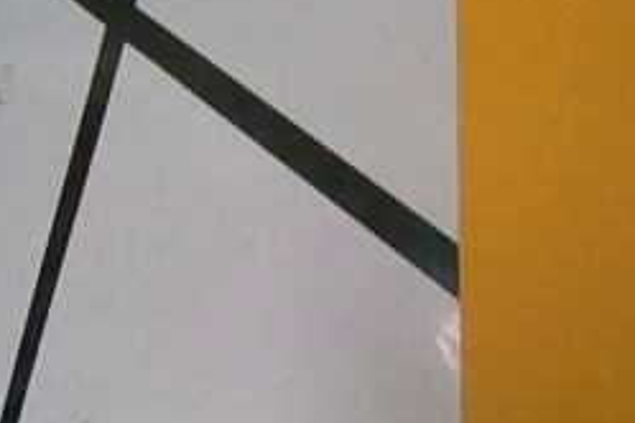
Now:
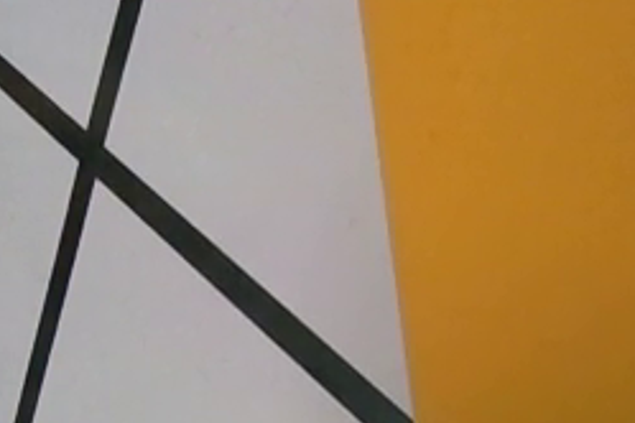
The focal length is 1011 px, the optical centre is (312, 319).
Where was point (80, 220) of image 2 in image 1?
[104, 96]
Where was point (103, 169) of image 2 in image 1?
[134, 31]
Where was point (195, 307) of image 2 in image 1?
[236, 170]
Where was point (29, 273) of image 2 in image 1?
[46, 157]
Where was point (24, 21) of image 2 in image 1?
out of view
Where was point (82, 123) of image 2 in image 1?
out of view
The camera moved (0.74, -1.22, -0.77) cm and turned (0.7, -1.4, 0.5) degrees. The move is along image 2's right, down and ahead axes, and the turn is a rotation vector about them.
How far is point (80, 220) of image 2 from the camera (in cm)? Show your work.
Same point in image 1: (104, 96)
Lens distortion: small
With the camera's turn undone = (104, 96) rotated by (-0.7, 1.4, -0.5) degrees = (128, 112)
Disparity in y = 112 - 220 = -108 px
Pixels from centre = 112 - 319 = -207 px
Depth = (focal length × move down - pixels from centre × move ahead) / disparity = (1011 × (-1.22) - (-207) × (-0.77)) / (-108) = (-1233.42 - 159.39) / (-108) = -1392.81 / (-108) = 12.9 cm
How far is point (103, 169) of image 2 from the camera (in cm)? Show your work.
Same point in image 1: (134, 31)
Lens distortion: small
With the camera's turn undone = (134, 31) rotated by (-0.7, 1.4, -0.5) degrees = (157, 47)
Disparity in y = 47 - 169 = -122 px
Pixels from centre = 47 - 319 = -272 px
Depth = (focal length × move down - pixels from centre × move ahead) / disparity = (1011 × (-1.22) - (-272) × (-0.77)) / (-122) = (-1233.42 - 209.44) / (-122) = -1442.86 / (-122) = 11.8 cm
